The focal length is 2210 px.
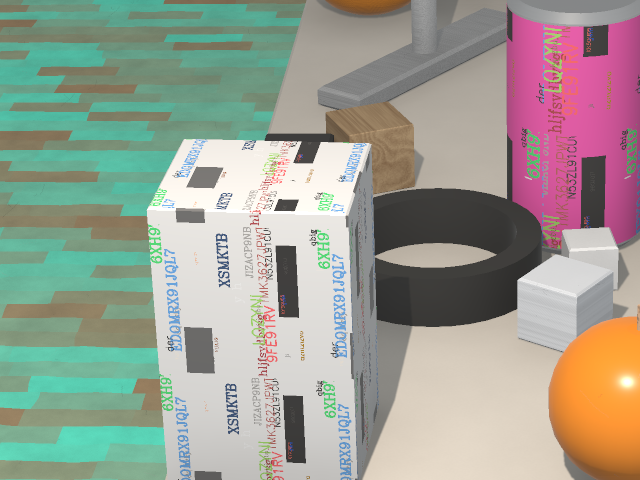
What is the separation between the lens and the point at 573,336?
959 millimetres

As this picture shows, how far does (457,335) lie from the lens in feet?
3.23

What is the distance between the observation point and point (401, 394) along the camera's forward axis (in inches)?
36.97

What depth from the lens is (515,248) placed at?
3.308 ft

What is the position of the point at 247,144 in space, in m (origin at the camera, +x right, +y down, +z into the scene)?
(-0.029, -0.038, 0.883)

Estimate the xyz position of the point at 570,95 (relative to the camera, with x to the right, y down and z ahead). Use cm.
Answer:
(11.5, -6.6, 101.5)

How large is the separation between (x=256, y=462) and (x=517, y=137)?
24.8 cm

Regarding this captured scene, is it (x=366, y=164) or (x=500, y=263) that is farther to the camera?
(x=500, y=263)

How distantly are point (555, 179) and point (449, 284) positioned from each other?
0.288ft

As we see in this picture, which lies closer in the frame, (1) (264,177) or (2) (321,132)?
(1) (264,177)

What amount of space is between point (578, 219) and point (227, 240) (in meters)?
0.26

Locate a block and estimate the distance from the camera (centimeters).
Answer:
(563, 301), 95.5 centimeters

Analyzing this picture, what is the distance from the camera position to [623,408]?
0.83 m

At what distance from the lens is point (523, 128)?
1.04 meters

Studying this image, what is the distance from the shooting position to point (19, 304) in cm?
260.4

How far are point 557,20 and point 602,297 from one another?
0.13m

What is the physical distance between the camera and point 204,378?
0.86m

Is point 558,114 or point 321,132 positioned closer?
point 558,114
